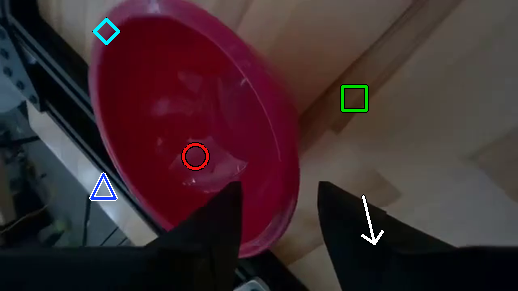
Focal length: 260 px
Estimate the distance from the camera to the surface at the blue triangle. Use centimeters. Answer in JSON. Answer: {"estimate_cm": 27.2}
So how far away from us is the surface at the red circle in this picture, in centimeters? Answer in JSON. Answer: {"estimate_cm": 15.2}
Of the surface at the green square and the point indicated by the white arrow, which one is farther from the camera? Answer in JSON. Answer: {"estimate": "surface at the green square"}
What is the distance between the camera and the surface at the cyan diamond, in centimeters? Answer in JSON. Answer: {"estimate_cm": 10.7}
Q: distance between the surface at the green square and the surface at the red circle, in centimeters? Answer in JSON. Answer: {"estimate_cm": 9.1}
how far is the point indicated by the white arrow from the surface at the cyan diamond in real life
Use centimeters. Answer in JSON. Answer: {"estimate_cm": 12.4}
